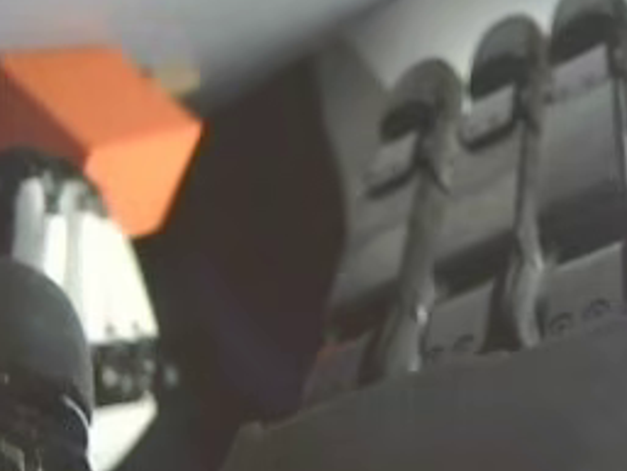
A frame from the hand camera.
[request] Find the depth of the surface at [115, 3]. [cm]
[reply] That's 30.1 centimetres.
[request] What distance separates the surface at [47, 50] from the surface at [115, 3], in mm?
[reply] Best guess: 45 millimetres.
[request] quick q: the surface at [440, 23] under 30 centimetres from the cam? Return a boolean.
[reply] false
